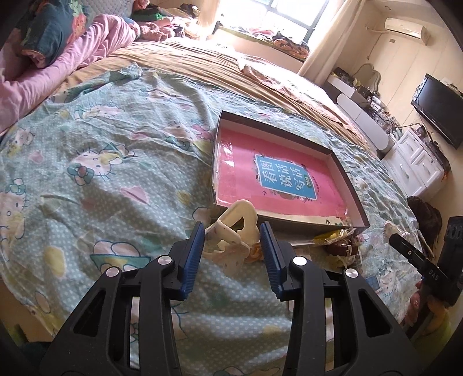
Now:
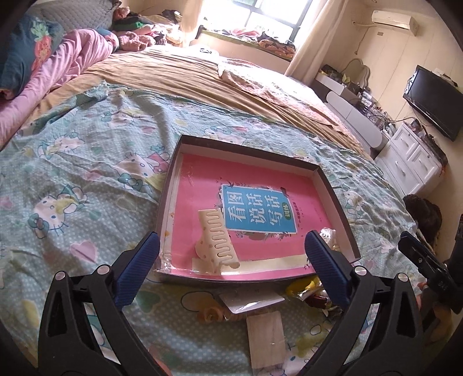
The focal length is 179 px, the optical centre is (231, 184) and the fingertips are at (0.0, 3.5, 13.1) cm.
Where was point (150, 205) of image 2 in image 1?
[197, 162]
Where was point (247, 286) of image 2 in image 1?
[282, 231]
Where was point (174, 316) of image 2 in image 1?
[222, 254]
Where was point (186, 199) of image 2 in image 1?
[228, 161]
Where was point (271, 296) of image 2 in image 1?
[301, 241]
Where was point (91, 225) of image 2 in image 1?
[141, 174]
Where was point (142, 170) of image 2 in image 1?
[188, 134]
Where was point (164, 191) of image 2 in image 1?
[211, 152]
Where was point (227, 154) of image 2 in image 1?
[258, 132]
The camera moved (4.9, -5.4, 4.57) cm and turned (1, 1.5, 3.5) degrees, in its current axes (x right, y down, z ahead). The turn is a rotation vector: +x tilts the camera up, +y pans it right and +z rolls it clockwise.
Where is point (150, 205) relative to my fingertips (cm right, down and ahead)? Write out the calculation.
In image 1: (197, 162)
Lens distortion: too large to triangulate
Estimated depth ≈ 22.0 cm
Right of the camera ≈ -10.8 cm
Down from the camera ≈ 2.8 cm
Offset = (right, down, depth) - fingertips = (-10.8, 2.8, 22.0) - (0.0, 3.5, 13.1) = (-10.8, -0.7, 8.9) cm
Would the fingertips close on that exact spot? no
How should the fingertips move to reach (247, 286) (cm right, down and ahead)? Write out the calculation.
In image 1: (282, 231)
Lens distortion: too large to triangulate
Estimated depth ≈ 18.5 cm
Right of the camera ≈ 1.9 cm
Down from the camera ≈ 12.0 cm
Offset = (right, down, depth) - fingertips = (1.9, 12.0, 18.5) - (0.0, 3.5, 13.1) = (1.9, 8.5, 5.4) cm
Would the fingertips close on that exact spot? no
